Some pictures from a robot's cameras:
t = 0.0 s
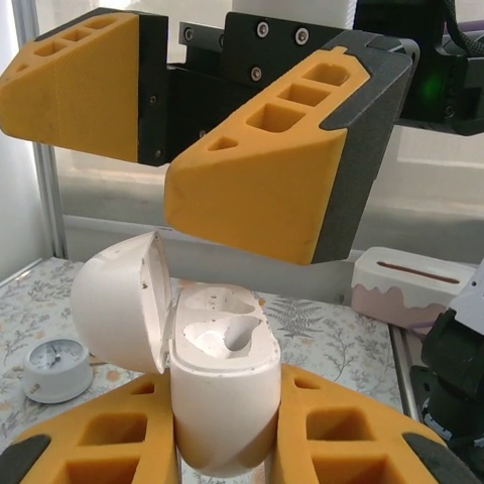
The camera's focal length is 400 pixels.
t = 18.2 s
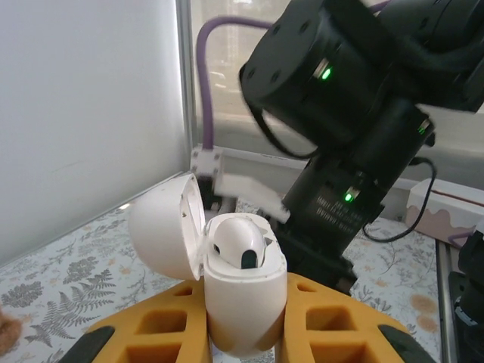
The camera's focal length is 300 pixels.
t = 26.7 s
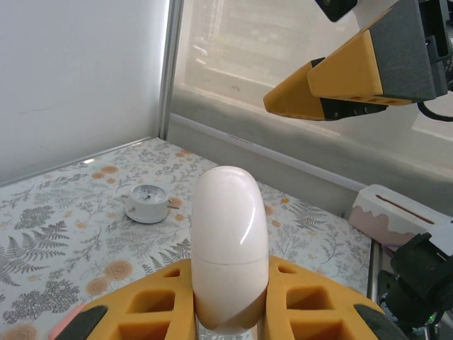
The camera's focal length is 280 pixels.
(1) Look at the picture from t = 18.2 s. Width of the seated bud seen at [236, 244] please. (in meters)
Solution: Around 0.013 meters
